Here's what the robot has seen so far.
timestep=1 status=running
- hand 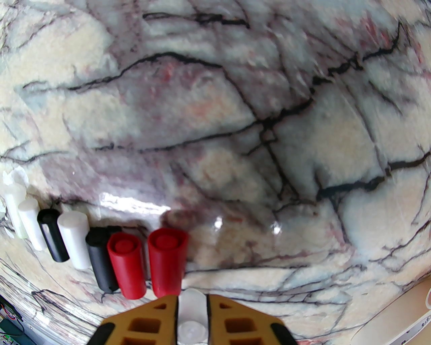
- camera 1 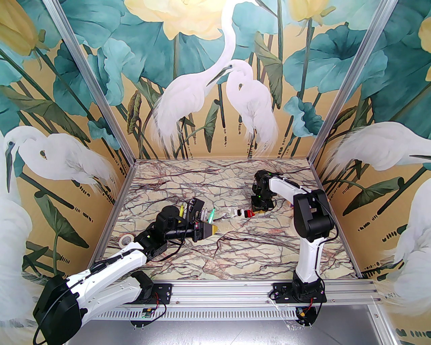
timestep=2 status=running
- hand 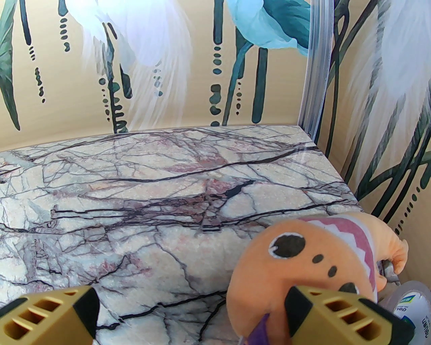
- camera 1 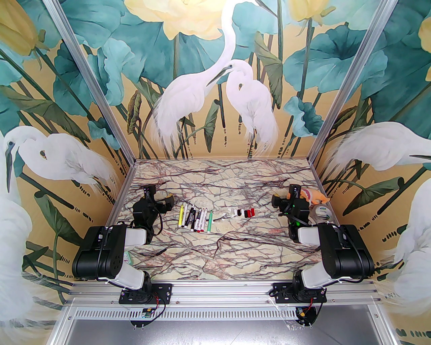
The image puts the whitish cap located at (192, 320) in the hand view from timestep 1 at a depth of 7.2 cm.
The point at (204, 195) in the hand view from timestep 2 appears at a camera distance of 27.8 cm.
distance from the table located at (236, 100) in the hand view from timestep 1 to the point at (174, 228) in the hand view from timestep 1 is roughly 6.0 cm
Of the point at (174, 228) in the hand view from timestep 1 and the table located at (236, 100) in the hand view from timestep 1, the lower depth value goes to the table located at (236, 100) in the hand view from timestep 1.
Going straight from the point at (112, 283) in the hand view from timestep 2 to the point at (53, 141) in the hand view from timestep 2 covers 38.8 cm.
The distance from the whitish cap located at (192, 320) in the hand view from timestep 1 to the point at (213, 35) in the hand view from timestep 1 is 10.2 cm.
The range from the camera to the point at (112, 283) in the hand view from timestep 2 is 18.7 cm.
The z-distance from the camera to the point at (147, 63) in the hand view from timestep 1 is 7.4 cm.
